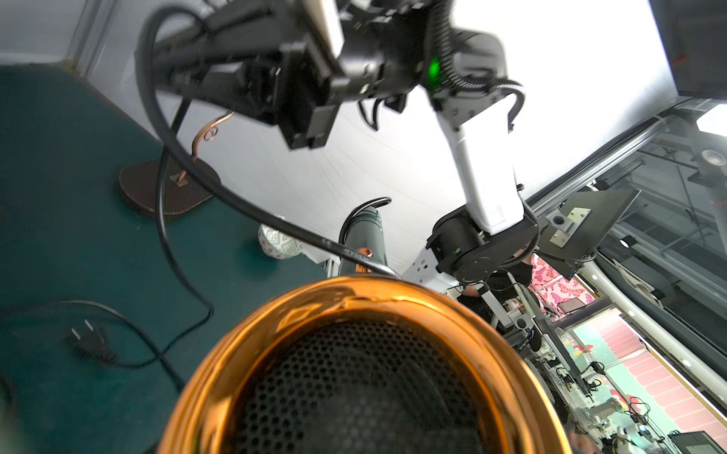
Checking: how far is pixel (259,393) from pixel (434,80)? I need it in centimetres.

approximately 23.1 cm

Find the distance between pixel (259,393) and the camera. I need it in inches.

approximately 2.5 in

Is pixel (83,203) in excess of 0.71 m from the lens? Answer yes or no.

no

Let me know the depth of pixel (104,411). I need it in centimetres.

approximately 28.2 cm

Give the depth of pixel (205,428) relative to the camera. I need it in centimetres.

approximately 5.3 cm

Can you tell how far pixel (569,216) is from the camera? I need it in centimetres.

approximately 72.7 cm

